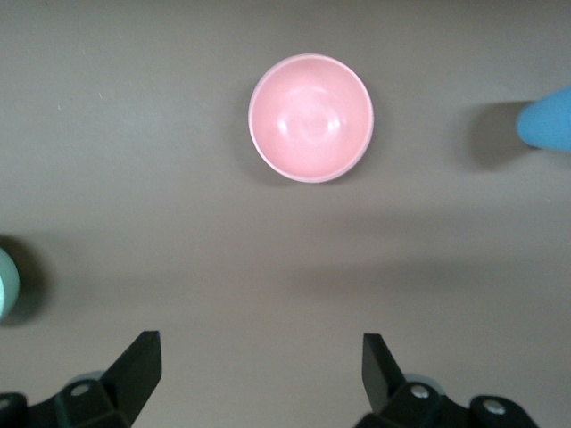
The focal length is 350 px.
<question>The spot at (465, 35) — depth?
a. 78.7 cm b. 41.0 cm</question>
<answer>b. 41.0 cm</answer>
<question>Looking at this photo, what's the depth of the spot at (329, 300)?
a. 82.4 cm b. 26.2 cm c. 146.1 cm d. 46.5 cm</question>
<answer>d. 46.5 cm</answer>
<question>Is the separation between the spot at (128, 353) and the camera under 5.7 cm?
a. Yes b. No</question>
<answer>b. No</answer>
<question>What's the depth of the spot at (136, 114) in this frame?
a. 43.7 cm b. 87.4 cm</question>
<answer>a. 43.7 cm</answer>
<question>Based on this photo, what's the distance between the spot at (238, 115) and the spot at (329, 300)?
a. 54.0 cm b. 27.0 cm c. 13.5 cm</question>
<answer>b. 27.0 cm</answer>
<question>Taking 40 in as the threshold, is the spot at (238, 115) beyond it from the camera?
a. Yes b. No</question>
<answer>b. No</answer>
